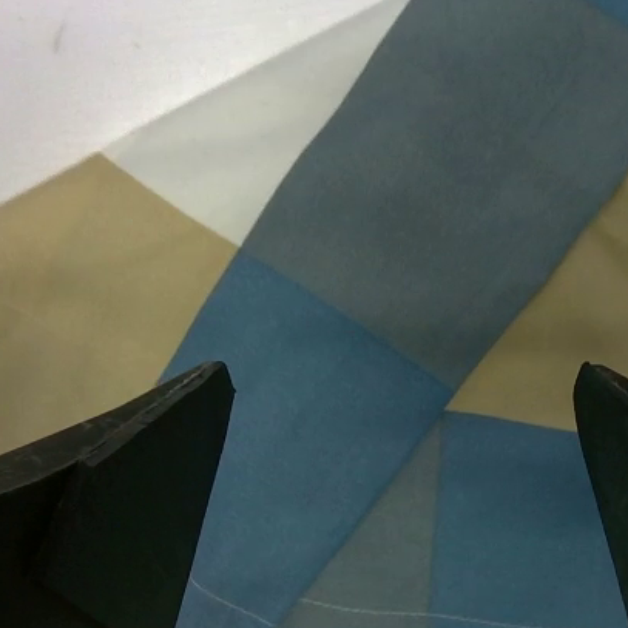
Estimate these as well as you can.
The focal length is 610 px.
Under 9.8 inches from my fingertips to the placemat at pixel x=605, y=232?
yep
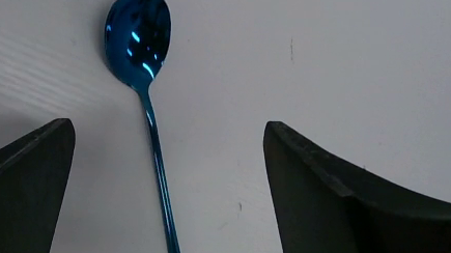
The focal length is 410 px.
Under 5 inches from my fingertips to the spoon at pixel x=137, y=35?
yep
